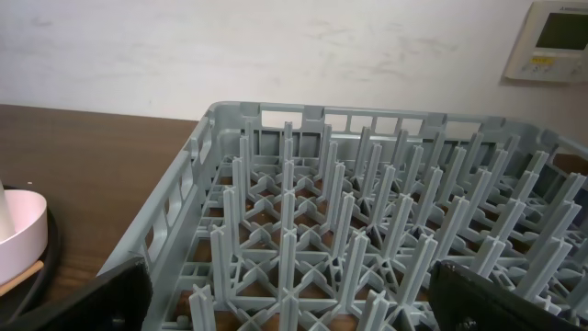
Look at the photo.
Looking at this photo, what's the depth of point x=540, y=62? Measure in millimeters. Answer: Approx. 530 millimeters.
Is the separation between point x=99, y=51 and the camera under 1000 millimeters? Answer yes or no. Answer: Yes.
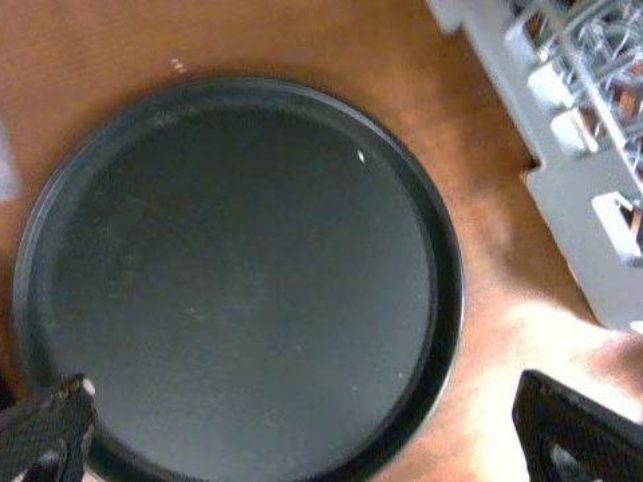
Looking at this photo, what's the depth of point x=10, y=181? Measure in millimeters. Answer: Approx. 333 millimeters.
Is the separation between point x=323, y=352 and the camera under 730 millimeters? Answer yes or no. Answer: Yes.
